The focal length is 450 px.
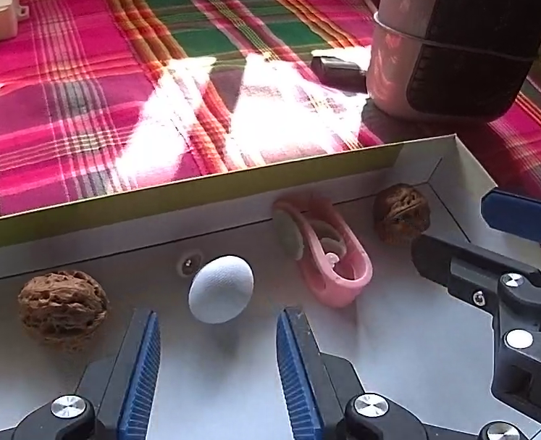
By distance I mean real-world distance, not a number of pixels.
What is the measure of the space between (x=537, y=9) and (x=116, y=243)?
26.2cm

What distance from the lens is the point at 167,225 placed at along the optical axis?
0.556 feet

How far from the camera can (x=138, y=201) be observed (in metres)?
0.153

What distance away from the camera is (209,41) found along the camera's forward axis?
0.949 ft

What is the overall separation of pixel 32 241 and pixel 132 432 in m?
0.096

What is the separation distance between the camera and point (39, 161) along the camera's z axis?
0.193m

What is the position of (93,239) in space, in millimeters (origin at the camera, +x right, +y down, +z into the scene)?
(-66, 8, 157)

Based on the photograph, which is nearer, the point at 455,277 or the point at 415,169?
the point at 455,277

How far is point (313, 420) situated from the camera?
0.257ft

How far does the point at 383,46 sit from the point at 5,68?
231 millimetres

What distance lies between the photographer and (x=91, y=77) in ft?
0.786

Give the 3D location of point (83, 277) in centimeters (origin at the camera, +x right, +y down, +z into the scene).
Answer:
(-6.1, 1.9, 13.8)

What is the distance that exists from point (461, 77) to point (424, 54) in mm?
32

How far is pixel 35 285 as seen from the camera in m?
0.127

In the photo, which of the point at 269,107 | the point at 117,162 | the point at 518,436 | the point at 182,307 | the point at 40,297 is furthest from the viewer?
the point at 269,107

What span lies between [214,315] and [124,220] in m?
0.048

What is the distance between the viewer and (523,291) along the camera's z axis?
0.113m

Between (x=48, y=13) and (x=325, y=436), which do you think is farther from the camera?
(x=48, y=13)

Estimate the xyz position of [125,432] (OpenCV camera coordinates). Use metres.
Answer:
(-0.026, 0.039, 0.072)

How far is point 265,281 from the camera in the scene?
17.8 cm

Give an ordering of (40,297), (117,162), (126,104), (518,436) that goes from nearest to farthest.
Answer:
1. (518,436)
2. (40,297)
3. (117,162)
4. (126,104)

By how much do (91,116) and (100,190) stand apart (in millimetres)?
54

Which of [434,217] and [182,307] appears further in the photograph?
[434,217]
